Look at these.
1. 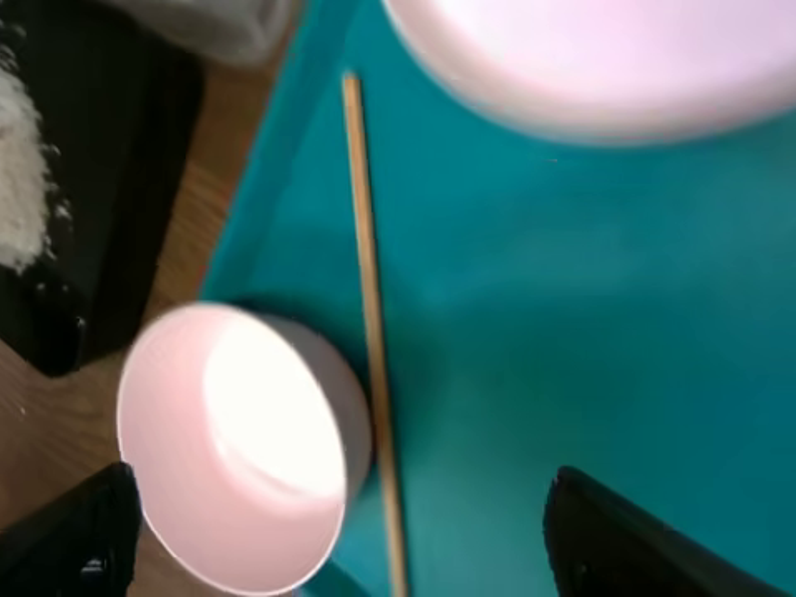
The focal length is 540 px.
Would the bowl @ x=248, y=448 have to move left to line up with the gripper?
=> nope
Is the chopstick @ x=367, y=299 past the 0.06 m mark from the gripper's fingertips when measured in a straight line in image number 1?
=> yep
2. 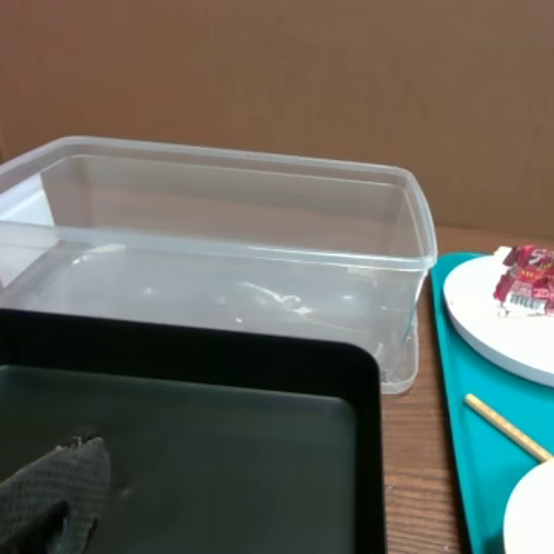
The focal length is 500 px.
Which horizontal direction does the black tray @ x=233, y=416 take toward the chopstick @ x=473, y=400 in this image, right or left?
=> right
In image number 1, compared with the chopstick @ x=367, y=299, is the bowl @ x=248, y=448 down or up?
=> down
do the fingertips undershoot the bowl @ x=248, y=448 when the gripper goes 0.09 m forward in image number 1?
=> yep
